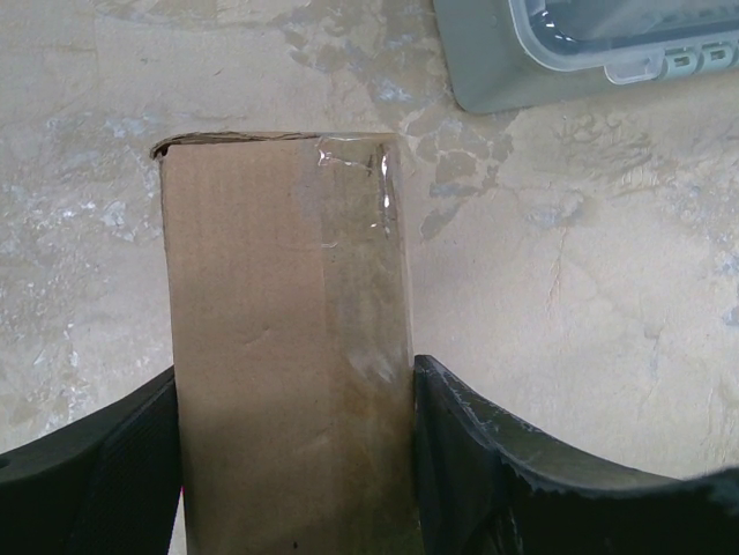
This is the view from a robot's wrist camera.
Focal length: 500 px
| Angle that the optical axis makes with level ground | 77 degrees |
